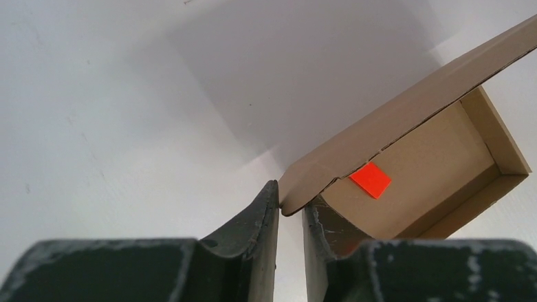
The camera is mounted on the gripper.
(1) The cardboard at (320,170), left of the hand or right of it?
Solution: Right
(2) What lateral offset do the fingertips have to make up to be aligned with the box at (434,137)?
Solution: 0.147 m to the right
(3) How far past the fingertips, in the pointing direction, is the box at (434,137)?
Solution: Roughly 0.122 m
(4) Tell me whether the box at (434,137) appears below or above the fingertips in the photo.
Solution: Above
